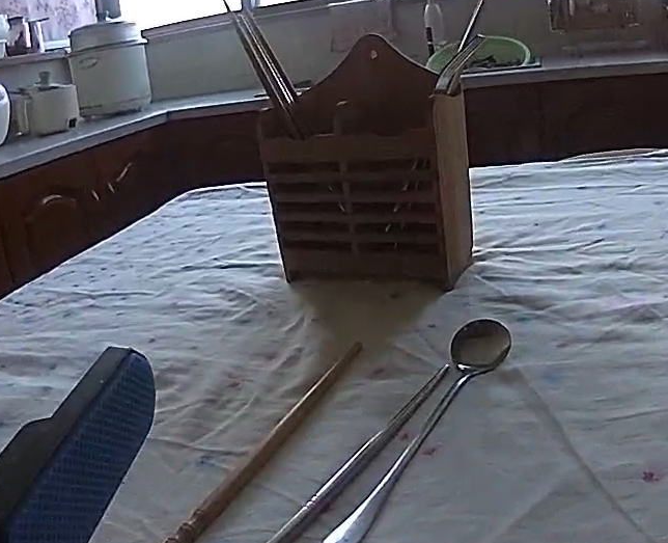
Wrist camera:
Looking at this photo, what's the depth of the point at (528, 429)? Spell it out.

eleven inches

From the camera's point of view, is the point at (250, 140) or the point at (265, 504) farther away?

the point at (250, 140)

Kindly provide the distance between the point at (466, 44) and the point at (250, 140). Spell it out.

fifty-five inches

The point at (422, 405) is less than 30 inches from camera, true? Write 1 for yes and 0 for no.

1

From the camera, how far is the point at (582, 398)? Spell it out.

twelve inches

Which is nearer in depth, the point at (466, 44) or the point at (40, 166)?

the point at (466, 44)

